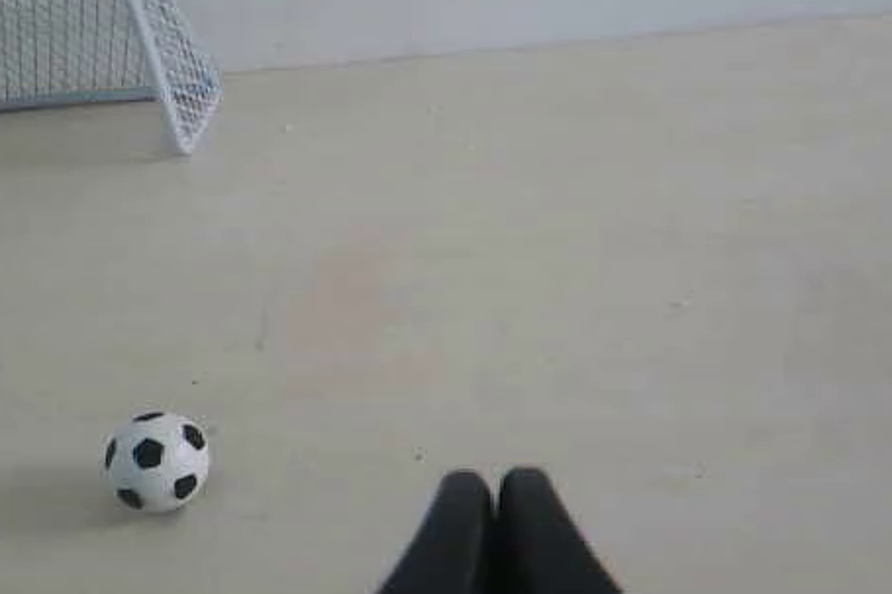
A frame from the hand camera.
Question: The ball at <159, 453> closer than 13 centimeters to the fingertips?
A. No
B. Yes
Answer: A.

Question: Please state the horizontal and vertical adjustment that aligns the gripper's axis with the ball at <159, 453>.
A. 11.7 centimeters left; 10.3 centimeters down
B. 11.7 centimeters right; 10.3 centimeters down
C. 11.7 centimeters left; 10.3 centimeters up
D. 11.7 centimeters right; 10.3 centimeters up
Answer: A.

